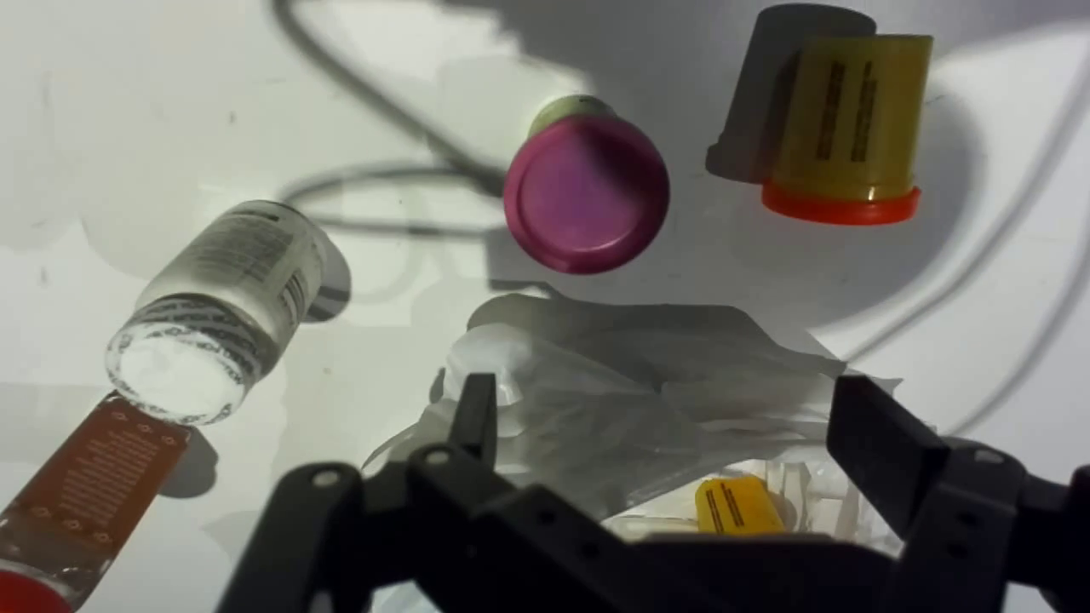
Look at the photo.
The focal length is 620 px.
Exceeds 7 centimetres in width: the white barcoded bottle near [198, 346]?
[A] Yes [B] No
B
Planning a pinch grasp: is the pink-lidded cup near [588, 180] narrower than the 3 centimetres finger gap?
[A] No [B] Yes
A
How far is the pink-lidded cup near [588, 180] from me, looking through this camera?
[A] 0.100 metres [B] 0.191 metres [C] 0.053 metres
B
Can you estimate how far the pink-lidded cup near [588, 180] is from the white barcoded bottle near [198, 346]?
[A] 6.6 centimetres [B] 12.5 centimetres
B
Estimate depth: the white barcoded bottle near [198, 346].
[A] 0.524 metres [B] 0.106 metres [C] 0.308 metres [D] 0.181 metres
D
